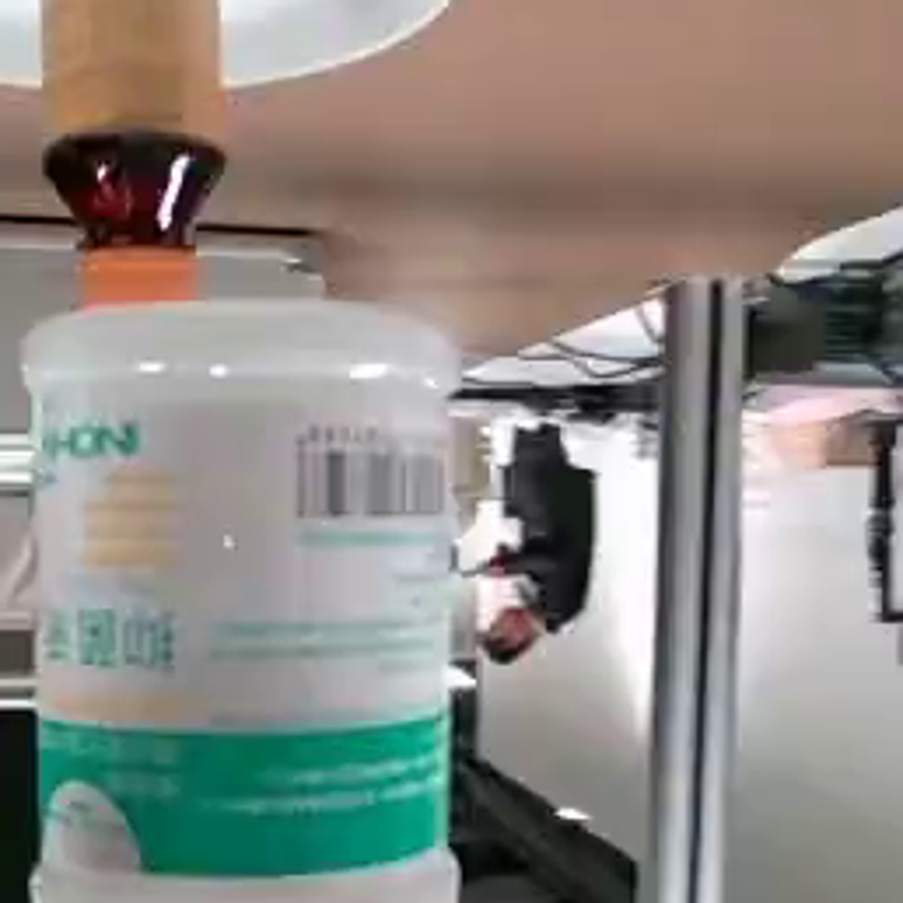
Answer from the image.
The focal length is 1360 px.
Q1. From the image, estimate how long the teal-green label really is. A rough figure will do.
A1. 4cm

